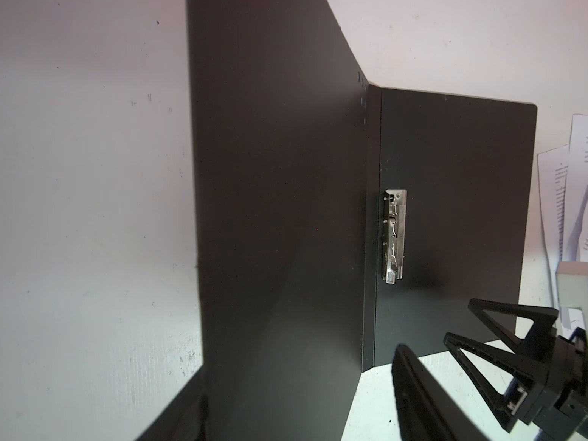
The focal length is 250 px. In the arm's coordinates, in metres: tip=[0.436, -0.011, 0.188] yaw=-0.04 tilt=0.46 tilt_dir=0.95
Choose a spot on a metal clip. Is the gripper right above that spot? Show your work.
Metal clip: at (395, 197)
Going straight down, the gripper lands at: (259, 258)
Error right in the image: about 0.152 m
Error up in the image: about 0.058 m
Image right, in the arm's axes = (cos(yaw), sin(yaw)) = (cos(-0.04), sin(-0.04)) = (0.999, -0.040)
Image up, in the arm's axes = (-sin(yaw), cos(yaw)) = (0.040, 0.999)
Move = error right * image right + error up * image up = 0.152 * (0.999, -0.040) + 0.058 * (0.040, 0.999) = (0.154, 0.052) m
New position = tip + move = (0.436, -0.011) + (0.154, 0.052) = (0.590, 0.041) m
Distance to move = sqrt(0.154^2 + 0.052^2) = 0.163 m
Lined up (within 0.02 m)? 0.163 >= 0.02, so no
